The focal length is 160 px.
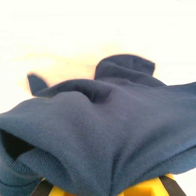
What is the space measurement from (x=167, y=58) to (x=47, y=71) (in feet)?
1.10

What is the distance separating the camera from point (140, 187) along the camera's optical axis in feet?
0.18

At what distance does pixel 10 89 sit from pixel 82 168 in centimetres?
27.9

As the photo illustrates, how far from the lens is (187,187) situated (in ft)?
1.42

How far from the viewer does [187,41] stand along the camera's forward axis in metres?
0.50

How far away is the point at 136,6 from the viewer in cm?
43.3

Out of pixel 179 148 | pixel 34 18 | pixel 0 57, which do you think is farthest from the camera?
pixel 34 18

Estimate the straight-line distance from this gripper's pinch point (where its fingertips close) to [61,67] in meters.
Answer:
0.28

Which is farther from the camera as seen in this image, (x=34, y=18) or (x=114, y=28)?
(x=114, y=28)

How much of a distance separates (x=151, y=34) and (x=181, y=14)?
0.16 m

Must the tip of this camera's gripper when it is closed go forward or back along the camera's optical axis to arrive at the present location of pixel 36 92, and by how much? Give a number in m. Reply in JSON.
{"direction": "forward", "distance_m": 0.217}

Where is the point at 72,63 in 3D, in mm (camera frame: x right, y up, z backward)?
(-54, 75, -349)

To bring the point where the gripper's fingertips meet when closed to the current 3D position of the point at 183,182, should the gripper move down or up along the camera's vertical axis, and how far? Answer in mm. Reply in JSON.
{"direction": "down", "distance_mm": 200}

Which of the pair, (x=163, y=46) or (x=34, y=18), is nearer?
(x=34, y=18)

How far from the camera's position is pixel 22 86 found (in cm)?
30.7

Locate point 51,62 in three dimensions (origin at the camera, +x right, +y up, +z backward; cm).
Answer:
(-9.5, 7.2, -33.2)

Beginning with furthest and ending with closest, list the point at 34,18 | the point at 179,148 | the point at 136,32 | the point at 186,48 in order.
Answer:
the point at 186,48 → the point at 136,32 → the point at 34,18 → the point at 179,148

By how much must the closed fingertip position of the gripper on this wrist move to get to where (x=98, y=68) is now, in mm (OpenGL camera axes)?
(-5, 102, -273)

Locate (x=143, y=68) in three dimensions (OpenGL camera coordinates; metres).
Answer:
(0.119, 0.076, -0.412)

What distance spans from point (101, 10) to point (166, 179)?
412mm

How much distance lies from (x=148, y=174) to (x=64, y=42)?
1.094ft

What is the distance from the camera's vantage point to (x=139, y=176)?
69 millimetres

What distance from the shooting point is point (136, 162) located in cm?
7.3

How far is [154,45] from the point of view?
442mm

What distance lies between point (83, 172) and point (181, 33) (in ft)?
1.81

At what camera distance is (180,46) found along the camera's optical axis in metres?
0.48

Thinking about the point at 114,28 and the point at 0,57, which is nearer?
the point at 0,57
